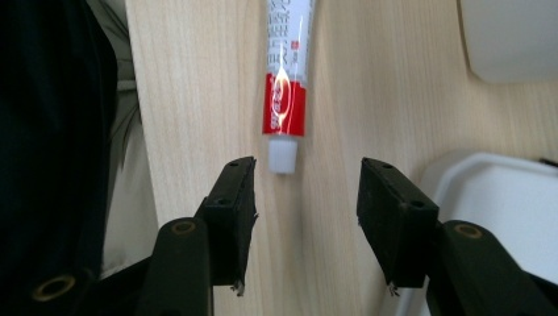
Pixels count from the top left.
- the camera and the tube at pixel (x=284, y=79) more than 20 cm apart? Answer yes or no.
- No.
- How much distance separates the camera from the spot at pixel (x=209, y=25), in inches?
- 6.0 in.
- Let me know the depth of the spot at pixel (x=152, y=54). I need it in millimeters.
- 152 mm.
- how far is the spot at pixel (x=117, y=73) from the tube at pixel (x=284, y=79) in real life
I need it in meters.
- 0.184 m.
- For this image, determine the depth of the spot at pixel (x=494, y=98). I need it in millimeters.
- 154 mm.
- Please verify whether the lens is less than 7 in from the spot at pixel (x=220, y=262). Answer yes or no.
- Yes.
